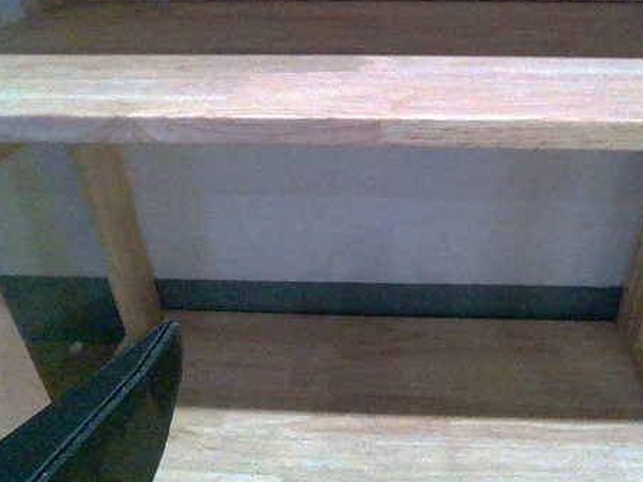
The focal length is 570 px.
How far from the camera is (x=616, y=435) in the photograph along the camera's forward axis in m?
0.604

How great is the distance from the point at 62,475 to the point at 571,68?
14.63 inches

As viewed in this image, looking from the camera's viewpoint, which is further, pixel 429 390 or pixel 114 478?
pixel 429 390

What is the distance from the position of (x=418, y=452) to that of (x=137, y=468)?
57.3 cm

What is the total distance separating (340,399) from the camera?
0.679m

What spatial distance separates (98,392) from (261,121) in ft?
0.804

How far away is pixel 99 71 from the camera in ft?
1.296

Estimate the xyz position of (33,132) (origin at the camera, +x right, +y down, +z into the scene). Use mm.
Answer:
(-163, -62, 338)

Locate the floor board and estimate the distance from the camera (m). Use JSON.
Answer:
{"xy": [406, 439], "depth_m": 0.627}

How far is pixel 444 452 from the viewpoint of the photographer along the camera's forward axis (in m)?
0.610

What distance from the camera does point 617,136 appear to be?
0.288 metres

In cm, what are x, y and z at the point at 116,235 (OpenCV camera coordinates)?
(-24.4, -0.7, 71.1)

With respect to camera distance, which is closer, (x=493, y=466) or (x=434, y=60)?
(x=434, y=60)

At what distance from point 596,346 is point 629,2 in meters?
0.413

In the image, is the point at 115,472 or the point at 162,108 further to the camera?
the point at 162,108

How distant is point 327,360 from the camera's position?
0.725m

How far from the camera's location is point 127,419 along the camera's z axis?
0.085 m

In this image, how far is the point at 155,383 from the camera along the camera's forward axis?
0.306 ft
